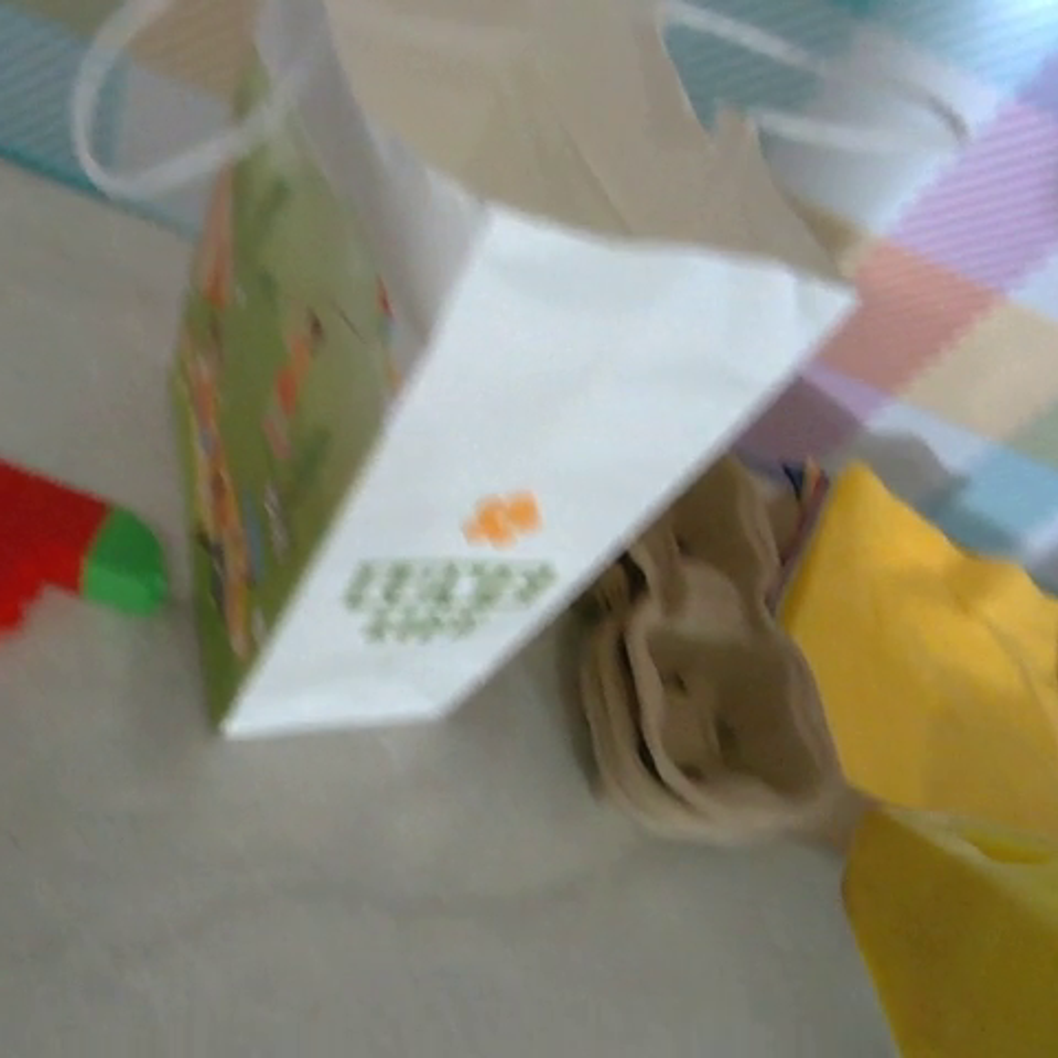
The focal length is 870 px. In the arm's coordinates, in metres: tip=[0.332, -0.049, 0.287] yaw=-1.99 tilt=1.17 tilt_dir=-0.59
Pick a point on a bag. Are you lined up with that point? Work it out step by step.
Bag: at (527, 441)
Where the gripper would land, going straight down: below the image
Gap right in the image: about 0.060 m
Gap up in the image: about 0.138 m
Image right, in the arm's axes = (cos(yaw), sin(yaw)) = (cos(-1.99), sin(-1.99)) = (-0.407, -0.913)
Image up, in the arm's axes = (-sin(yaw), cos(yaw)) = (0.913, -0.407)
Move = gap right * image right + gap up * image up = 0.060 * (-0.407, -0.913) + 0.138 * (0.913, -0.407) = (0.102, -0.111) m
Target = tip + move = (0.332, -0.049) + (0.102, -0.111) = (0.434, -0.160) m
Length of the move = sqrt(0.102^2 + (-0.111)^2) = 0.151 m
Lined up (within 0.02 m)? 0.151 >= 0.02, so no
